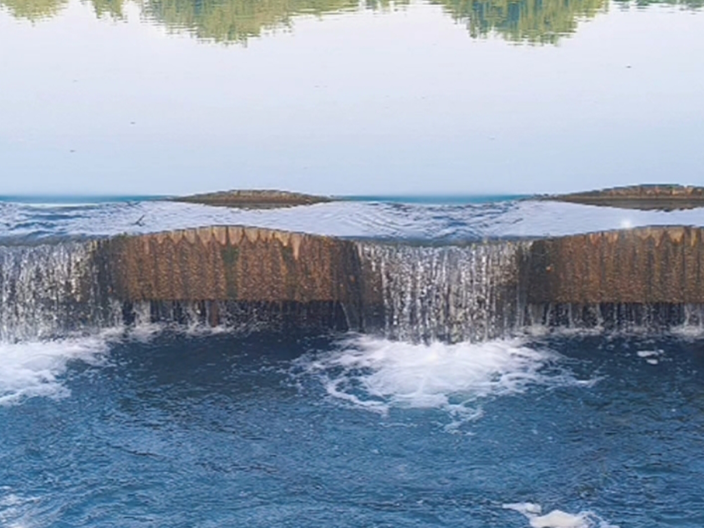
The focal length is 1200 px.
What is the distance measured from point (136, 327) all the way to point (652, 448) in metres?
7.81

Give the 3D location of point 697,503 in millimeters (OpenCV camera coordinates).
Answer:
(3290, 2275, 11333)

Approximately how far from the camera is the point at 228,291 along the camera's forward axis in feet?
55.6

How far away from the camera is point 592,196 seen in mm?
19298

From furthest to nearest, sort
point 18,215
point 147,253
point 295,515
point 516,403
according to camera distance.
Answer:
1. point 18,215
2. point 147,253
3. point 516,403
4. point 295,515

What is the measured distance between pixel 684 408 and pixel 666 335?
2532mm

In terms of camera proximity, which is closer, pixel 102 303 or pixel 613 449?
pixel 613 449

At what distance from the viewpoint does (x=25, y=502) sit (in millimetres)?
11786

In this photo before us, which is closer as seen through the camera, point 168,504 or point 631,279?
point 168,504

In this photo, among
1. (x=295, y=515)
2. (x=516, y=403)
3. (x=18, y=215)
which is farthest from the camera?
(x=18, y=215)

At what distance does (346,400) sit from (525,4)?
14.7 m

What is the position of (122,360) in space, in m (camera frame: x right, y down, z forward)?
(-3.02, 1.27, 15.83)

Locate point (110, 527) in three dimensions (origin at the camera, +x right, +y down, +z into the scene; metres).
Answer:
(-2.24, 2.45, 11.13)

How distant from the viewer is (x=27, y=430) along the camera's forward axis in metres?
13.6

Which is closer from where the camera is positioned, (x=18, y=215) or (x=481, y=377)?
(x=481, y=377)

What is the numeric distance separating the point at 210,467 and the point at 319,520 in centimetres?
180

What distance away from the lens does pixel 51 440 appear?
43.7ft

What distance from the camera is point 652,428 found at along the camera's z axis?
13.2 meters

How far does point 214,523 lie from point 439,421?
10.7 feet

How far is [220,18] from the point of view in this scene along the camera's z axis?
23784 mm

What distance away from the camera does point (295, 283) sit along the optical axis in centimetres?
1678

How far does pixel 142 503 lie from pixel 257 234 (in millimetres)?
5722

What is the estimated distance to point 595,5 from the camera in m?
26.6
